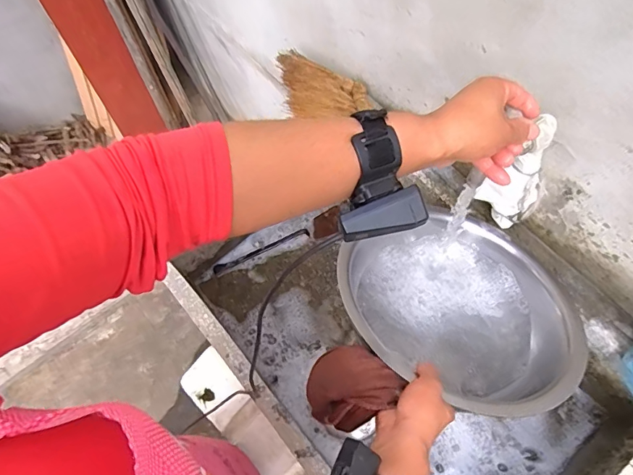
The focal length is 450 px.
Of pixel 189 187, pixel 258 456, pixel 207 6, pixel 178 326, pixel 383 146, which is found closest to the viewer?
pixel 189 187

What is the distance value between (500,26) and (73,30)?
1411 millimetres

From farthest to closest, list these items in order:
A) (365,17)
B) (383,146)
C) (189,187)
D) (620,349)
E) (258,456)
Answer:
(258,456), (365,17), (620,349), (383,146), (189,187)

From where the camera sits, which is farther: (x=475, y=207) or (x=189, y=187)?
(x=475, y=207)

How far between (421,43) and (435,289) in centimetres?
38.7

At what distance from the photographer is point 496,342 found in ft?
2.247

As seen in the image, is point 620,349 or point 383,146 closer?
point 383,146

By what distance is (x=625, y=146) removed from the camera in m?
0.517

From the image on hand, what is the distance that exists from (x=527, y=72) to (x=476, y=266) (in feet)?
1.034

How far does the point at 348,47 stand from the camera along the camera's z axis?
2.867 feet

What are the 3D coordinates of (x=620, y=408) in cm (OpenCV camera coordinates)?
(51.1, 28.8, 76.2)

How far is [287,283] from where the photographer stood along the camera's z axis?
0.941 metres

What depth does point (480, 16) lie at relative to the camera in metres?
0.567

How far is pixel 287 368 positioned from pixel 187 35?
123.9 cm

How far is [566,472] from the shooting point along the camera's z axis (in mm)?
735

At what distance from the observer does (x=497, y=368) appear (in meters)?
0.659

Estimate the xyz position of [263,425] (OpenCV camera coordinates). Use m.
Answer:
(-0.102, 0.361, 0.869)

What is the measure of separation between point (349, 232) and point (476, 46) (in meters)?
0.395

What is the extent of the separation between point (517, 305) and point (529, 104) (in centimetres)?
38.1

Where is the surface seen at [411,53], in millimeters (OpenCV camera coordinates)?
(156, -305, 749)

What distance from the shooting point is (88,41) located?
150.5cm

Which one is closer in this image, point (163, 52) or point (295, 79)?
point (295, 79)

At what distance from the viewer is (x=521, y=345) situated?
26.67 inches
